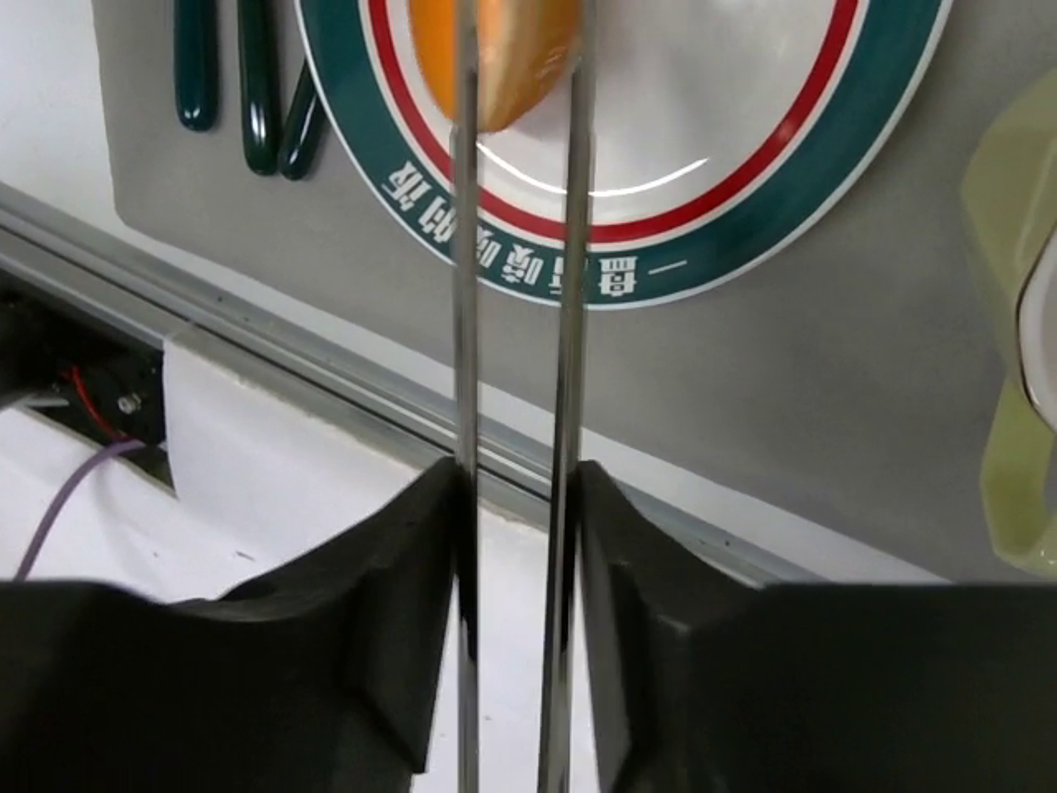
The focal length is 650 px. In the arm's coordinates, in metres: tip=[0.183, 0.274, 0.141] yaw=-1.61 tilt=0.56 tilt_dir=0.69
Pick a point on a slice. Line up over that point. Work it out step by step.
Slice: pixel (526, 37)
Where the gripper would land: (647, 318)
Gap right in the image ~ -0.030 m
Gap up in the image ~ 0.092 m
Image right, in the arm's axes = (cos(yaw), sin(yaw)) = (cos(-1.61), sin(-1.61)) = (-0.039, -0.999)
Image up, in the arm's axes = (-sin(yaw), cos(yaw)) = (0.999, -0.039)
Move = gap right * image right + gap up * image up = -0.030 * (-0.039, -0.999) + 0.092 * (0.999, -0.039) = (0.093, 0.026) m
New position = tip + move = (0.183, 0.274) + (0.093, 0.026) = (0.276, 0.300) m
Distance to move = sqrt(0.093**2 + 0.026**2) = 0.097 m
Lined up to begin with (within 0.02 m)? 0.097 >= 0.02, so no
